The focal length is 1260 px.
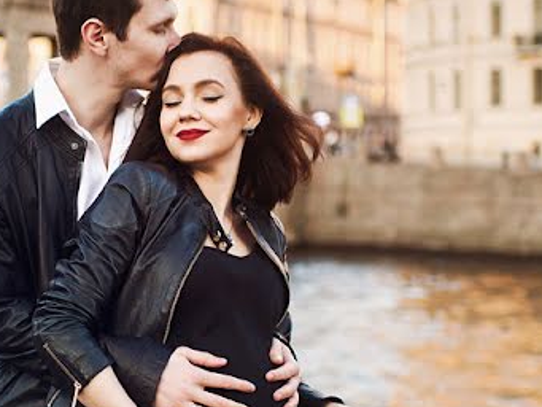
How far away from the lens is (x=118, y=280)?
2.27 metres

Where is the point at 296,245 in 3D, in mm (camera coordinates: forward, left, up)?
(43160, -837, -1428)

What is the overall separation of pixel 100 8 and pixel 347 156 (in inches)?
1673

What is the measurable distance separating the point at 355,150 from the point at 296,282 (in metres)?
16.1

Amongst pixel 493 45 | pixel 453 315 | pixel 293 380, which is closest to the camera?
pixel 293 380

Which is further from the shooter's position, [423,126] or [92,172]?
[423,126]

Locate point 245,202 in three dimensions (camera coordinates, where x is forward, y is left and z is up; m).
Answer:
(2.44, 0.05, 0.00)

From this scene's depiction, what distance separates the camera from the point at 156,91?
2.48 metres

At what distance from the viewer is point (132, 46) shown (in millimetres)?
2527

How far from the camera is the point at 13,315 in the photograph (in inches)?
94.2

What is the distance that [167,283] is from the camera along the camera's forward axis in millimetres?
2232

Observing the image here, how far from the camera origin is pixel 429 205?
4125cm

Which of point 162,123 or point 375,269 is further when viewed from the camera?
point 375,269

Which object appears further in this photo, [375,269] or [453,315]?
[375,269]

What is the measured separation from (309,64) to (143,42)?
71377mm

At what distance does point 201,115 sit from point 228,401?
55 centimetres

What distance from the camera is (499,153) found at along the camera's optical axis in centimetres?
4730

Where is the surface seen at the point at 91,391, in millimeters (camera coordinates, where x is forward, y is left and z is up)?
(2186, 313, -330)

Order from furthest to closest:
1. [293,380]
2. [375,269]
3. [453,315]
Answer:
[375,269], [453,315], [293,380]

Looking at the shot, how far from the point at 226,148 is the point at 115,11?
0.38 metres

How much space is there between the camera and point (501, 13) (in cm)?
5179

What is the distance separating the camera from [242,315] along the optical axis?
2267 millimetres

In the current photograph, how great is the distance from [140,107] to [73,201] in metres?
0.28
